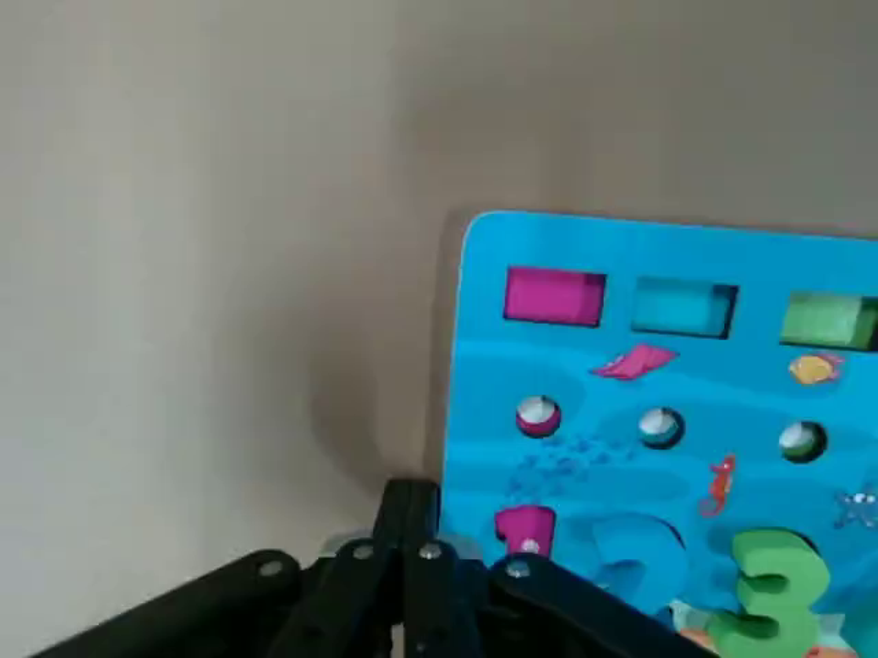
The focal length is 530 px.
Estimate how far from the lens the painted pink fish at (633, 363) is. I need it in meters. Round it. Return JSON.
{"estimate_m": 0.14}
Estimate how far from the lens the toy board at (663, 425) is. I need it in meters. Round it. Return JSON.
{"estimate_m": 0.14}
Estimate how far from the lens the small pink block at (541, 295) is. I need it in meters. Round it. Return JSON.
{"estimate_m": 0.13}
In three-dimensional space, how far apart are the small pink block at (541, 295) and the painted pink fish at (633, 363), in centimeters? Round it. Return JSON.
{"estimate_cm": 3}
